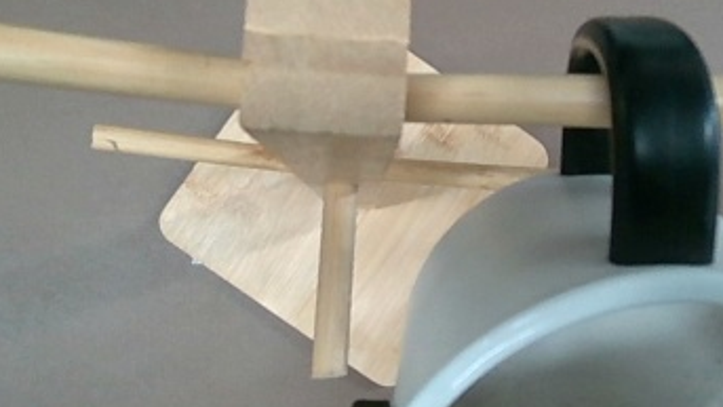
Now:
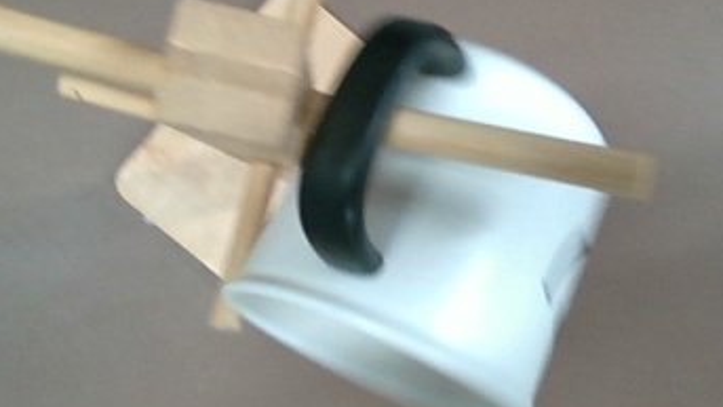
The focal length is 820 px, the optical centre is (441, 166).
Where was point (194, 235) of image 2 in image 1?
[247, 272]
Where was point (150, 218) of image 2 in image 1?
[198, 258]
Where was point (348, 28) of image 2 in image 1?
hidden
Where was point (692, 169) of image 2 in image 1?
out of view
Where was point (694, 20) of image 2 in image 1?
out of view
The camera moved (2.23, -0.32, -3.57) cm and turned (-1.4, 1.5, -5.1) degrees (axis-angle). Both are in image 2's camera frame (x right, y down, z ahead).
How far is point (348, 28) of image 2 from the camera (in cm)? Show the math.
Match in image 1: hidden, so can't triangulate
Estimated depth ≈ 50.6 cm
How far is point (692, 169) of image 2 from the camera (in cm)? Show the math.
Match in image 1: out of view, so can't triangulate
Estimated depth ≈ 52.6 cm
